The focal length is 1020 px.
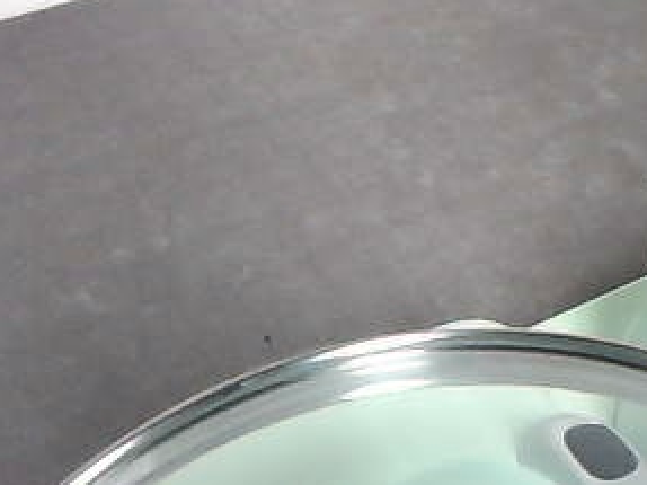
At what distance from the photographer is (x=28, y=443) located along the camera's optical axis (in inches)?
17.60

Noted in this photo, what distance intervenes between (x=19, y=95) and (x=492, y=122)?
259mm

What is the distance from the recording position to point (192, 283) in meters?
0.50

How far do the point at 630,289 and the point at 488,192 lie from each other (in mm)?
123

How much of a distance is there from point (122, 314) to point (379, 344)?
321 mm

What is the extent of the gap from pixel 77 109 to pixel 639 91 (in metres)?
0.31

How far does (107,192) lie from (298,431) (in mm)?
380

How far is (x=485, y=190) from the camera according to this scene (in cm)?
53.4

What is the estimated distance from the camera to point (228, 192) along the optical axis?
1.778 ft

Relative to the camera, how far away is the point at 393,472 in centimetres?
18.5

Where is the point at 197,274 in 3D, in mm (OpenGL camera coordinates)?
(-60, -15, -506)

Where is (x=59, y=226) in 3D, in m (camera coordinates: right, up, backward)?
(-0.128, 0.007, -0.531)

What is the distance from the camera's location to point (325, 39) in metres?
0.62

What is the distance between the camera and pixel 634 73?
59.2 cm

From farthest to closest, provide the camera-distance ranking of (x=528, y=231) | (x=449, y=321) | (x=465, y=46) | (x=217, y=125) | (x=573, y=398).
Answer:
(x=465, y=46) → (x=217, y=125) → (x=528, y=231) → (x=449, y=321) → (x=573, y=398)

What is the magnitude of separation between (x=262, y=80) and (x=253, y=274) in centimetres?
14.6

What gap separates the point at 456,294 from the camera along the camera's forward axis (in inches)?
19.20

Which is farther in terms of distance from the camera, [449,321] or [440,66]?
[440,66]

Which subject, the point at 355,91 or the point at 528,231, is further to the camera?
the point at 355,91

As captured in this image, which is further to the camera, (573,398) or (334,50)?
(334,50)

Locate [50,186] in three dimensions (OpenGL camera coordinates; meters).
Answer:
(-0.136, 0.028, -0.551)

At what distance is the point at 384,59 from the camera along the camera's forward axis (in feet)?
1.99

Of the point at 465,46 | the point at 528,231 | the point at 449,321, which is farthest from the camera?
the point at 465,46
